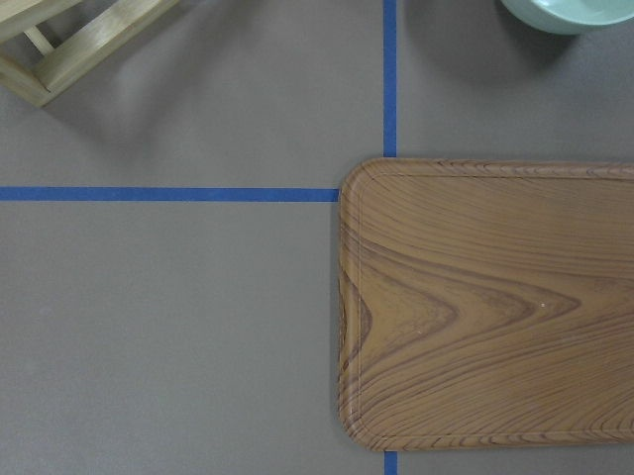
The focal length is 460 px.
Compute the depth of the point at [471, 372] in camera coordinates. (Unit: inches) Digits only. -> 13.4
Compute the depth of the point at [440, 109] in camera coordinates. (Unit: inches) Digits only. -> 13.9
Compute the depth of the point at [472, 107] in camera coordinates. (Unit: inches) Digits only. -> 14.0
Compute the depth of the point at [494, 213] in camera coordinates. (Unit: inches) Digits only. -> 13.5
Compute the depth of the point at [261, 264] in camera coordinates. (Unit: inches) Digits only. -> 13.5
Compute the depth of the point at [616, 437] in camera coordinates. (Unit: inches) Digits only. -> 13.7
